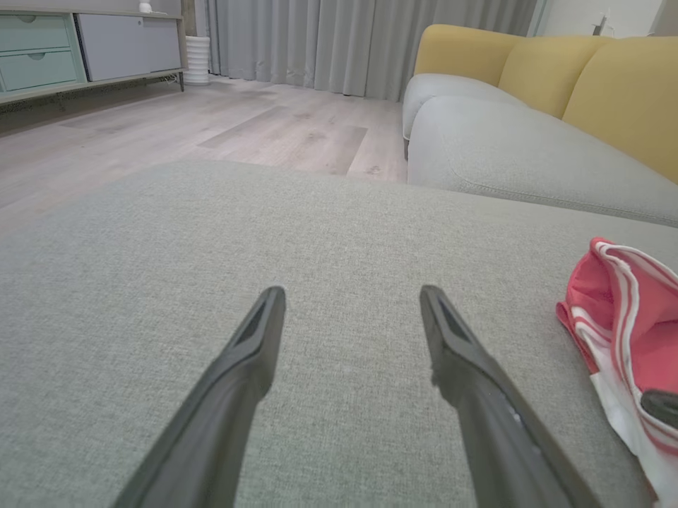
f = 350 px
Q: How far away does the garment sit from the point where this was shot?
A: 18.1 cm
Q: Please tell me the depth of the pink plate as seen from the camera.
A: not in the image
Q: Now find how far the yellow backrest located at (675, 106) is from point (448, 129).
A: 59.2 cm
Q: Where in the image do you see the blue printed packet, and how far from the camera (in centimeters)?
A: can't see any blue printed packet
